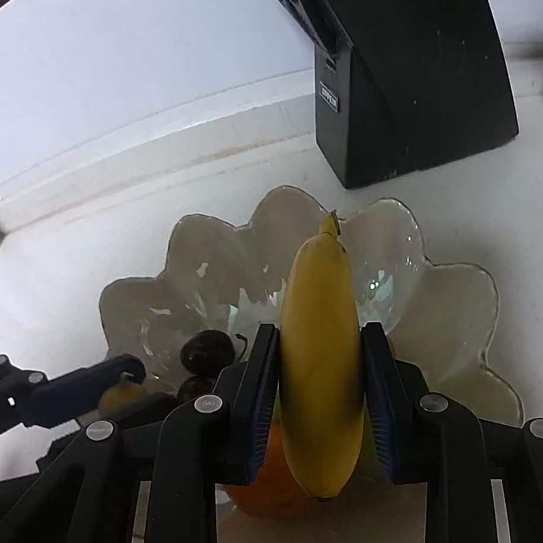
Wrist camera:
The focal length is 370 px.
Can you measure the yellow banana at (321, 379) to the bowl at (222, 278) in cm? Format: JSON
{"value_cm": 12.3}

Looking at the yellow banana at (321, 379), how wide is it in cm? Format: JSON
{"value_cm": 2.4}

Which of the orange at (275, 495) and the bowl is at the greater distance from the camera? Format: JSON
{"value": "bowl"}

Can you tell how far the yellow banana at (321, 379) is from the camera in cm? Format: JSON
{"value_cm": 10.0}

